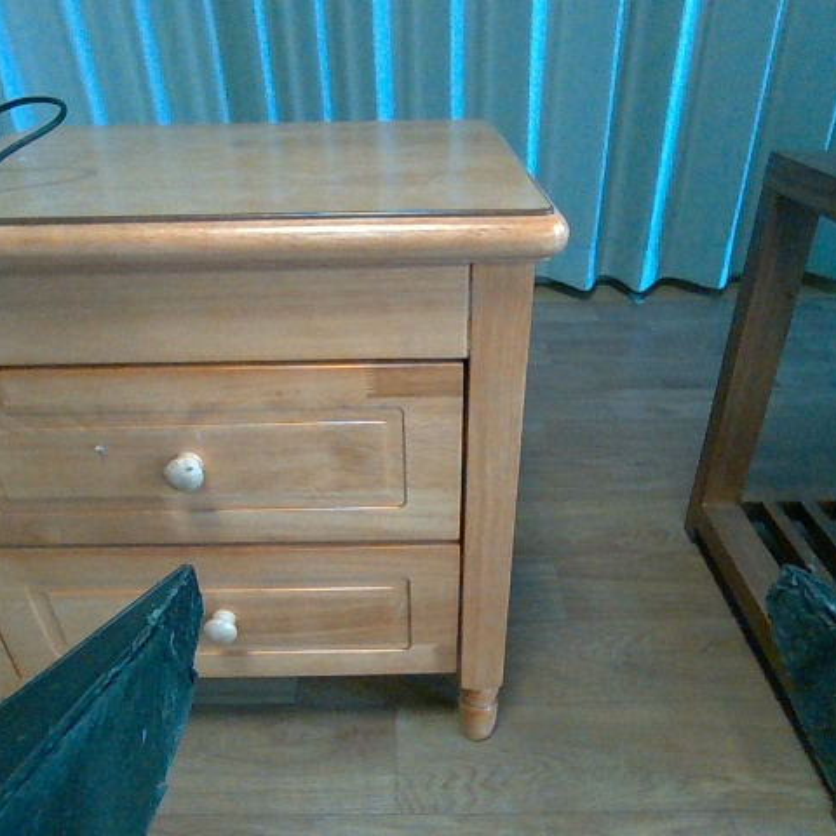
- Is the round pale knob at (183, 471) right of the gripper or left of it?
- The round pale knob at (183, 471)? left.
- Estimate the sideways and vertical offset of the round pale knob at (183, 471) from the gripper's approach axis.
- Move the gripper 16.2 centimetres to the left and 18.5 centimetres down.
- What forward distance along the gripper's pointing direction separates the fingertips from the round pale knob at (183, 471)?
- I'd say 30.4 centimetres.
